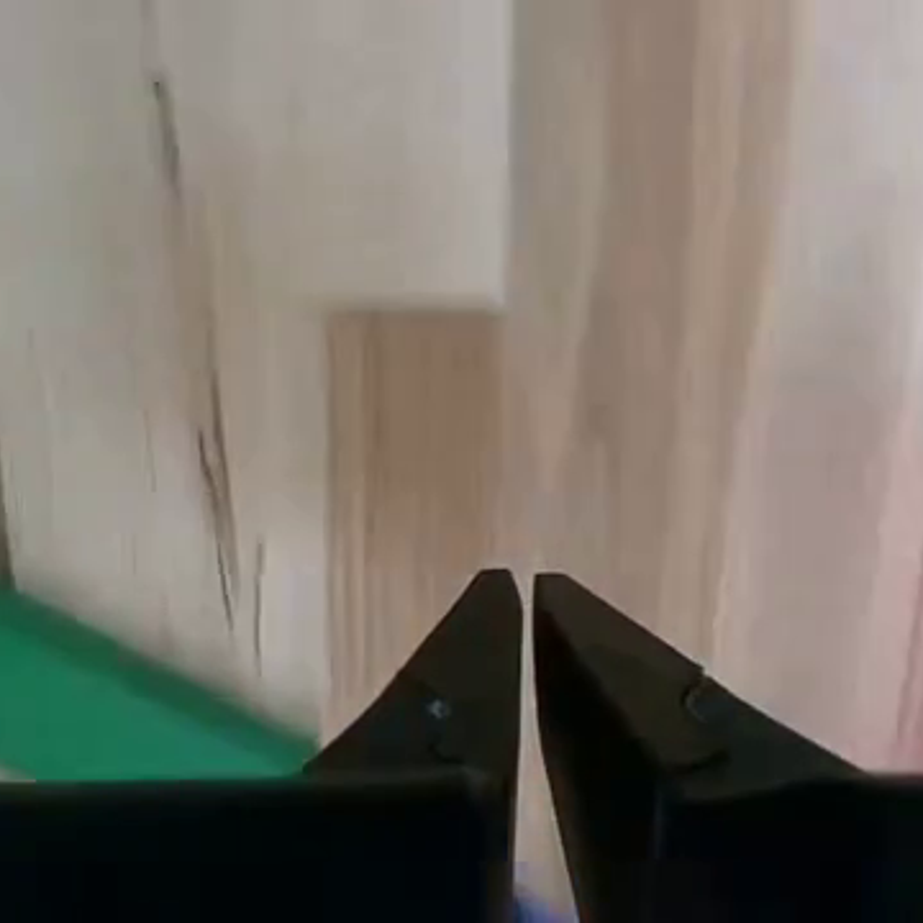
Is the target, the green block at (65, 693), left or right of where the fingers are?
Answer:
Going by the photo, left.
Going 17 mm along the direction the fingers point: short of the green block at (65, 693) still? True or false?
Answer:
True.
